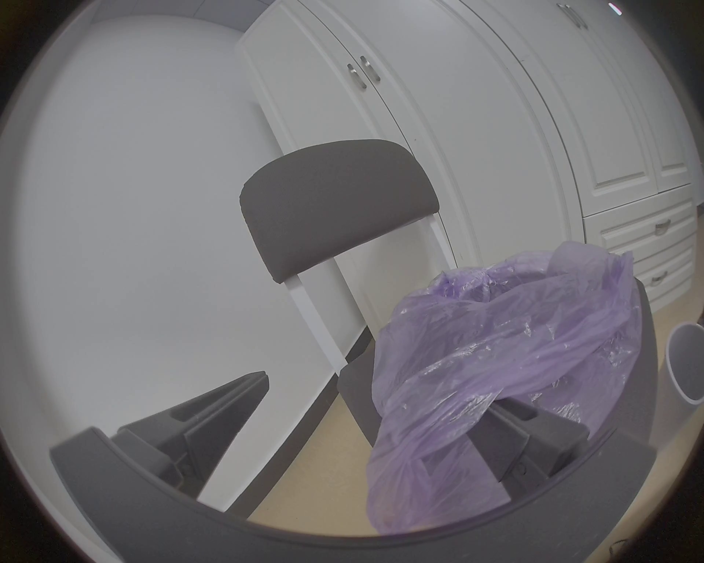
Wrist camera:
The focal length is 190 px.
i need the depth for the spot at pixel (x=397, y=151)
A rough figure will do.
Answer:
Around 0.36 m
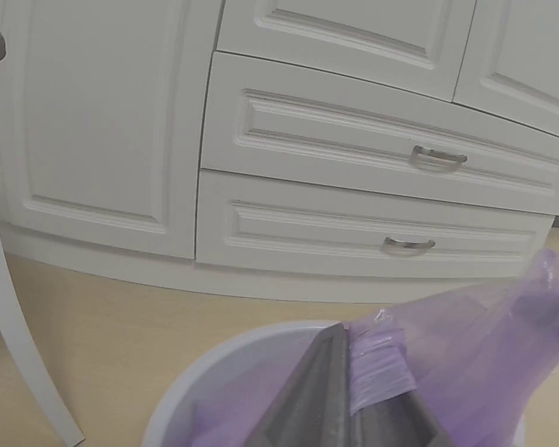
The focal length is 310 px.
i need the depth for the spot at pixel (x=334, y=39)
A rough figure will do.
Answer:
Around 0.40 m
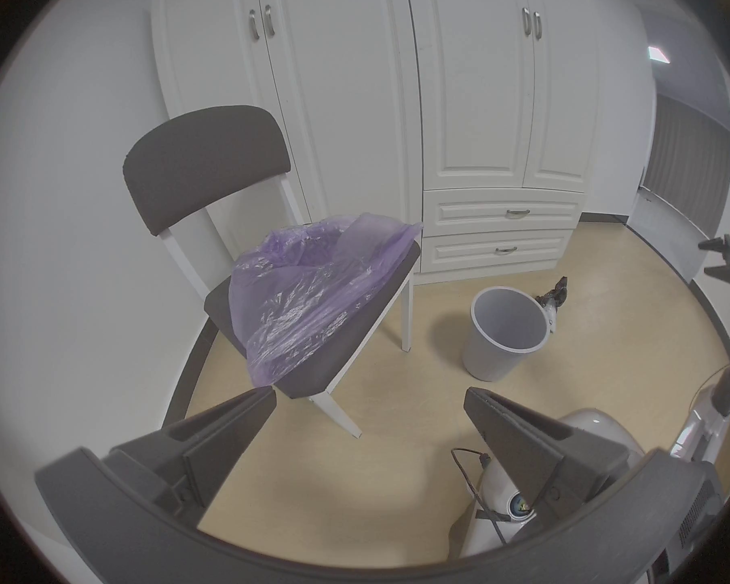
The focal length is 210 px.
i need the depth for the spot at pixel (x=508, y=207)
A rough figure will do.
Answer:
Around 0.67 m
